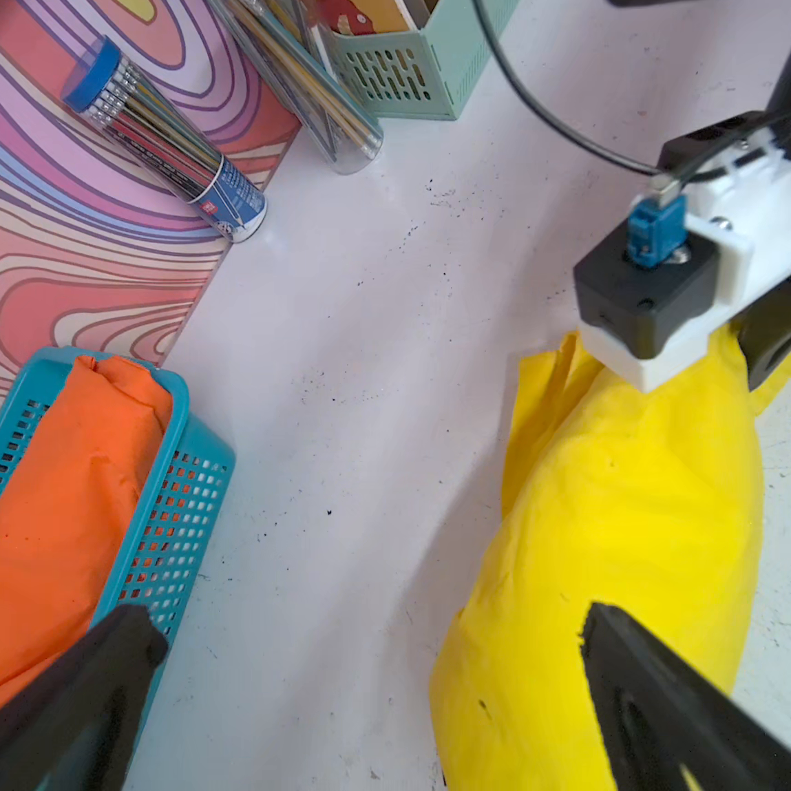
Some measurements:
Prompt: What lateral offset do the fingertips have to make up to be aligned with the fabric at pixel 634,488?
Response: 5 inches to the right, approximately.

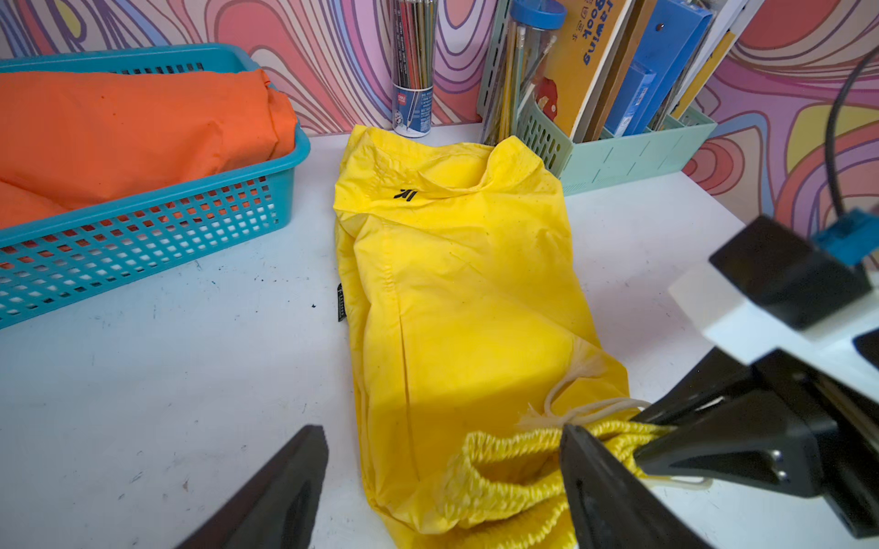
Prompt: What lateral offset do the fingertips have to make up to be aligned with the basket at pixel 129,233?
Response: 11 inches to the left, approximately.

